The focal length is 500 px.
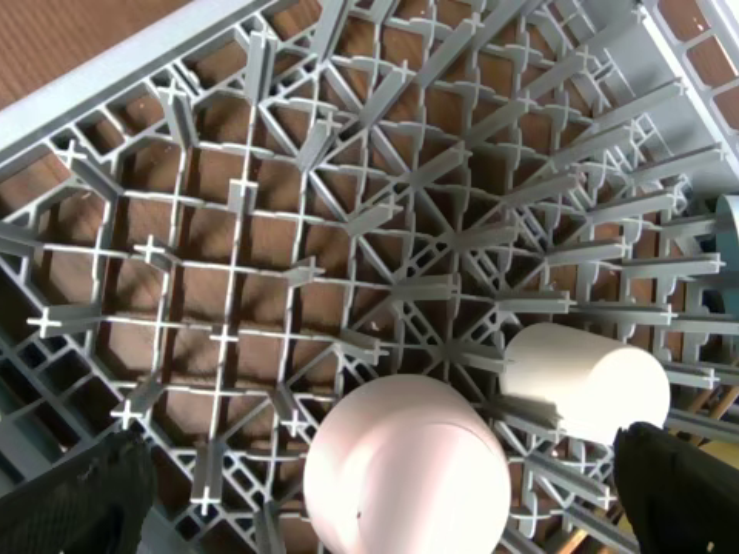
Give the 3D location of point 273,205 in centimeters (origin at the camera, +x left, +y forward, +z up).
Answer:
(6.4, 33.4, 4.8)

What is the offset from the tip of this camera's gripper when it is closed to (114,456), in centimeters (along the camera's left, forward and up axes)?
(4.2, -1.3, 0.5)

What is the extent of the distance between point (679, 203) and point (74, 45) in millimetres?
460

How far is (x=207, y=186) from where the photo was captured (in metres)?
0.325

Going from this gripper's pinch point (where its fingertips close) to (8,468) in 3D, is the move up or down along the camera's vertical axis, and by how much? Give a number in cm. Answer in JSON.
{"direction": "down", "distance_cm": 5.2}

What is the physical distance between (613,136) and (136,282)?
1.057 feet

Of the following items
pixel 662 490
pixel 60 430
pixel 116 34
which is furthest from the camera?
pixel 116 34

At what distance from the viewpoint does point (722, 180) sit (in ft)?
1.274

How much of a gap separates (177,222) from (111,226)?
0.122ft

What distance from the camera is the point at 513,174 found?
1.205 ft

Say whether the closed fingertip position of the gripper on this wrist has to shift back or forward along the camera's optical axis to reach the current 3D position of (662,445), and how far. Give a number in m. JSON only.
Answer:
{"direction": "back", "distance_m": 0.019}

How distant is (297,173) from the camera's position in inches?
13.34

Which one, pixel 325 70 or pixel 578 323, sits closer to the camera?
pixel 325 70

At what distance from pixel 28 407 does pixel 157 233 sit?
118 mm

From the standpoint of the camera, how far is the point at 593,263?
37.7 cm

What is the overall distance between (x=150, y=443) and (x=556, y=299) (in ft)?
0.866

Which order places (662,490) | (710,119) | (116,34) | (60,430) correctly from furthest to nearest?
(710,119) → (116,34) → (60,430) → (662,490)

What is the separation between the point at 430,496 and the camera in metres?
0.257

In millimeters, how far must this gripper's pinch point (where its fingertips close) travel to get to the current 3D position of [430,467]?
177

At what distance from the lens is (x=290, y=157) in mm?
329

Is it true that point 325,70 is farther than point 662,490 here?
Yes

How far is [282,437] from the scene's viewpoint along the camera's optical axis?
32.1cm

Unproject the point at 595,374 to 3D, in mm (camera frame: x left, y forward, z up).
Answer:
(-128, 280, -55)

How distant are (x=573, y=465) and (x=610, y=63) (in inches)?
12.43

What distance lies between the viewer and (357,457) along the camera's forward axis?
0.252m

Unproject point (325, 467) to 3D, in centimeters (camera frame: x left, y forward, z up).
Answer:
(2.3, 26.6, -10.1)
